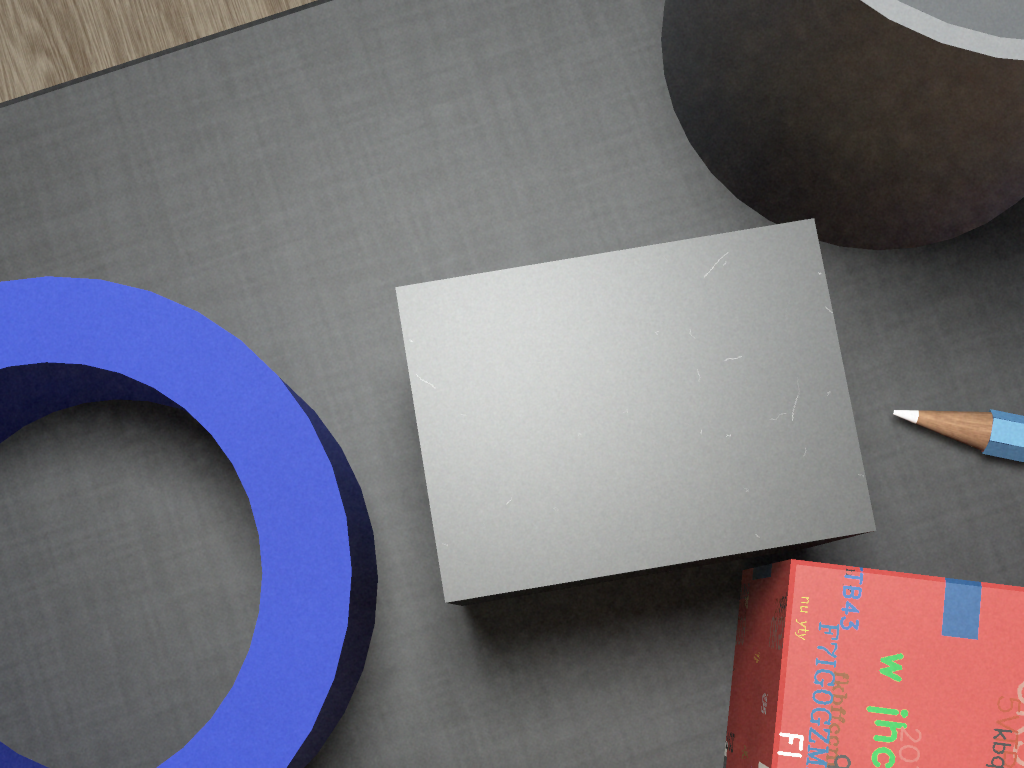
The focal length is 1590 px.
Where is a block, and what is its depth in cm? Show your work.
Position in the image: (633, 413)
Endpoints: (421, 447), (845, 377)
Apparent size = sqrt((845 - 421)**2 + (447 - 377)**2) = 430 px
Real size ~ 7.1 cm
Distance from the camera = focal length * real size / apparent size = 1590 * 7.1 / 430 = 26.3 cm
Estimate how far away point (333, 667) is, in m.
0.272
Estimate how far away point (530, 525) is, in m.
0.259
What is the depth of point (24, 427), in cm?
32.7
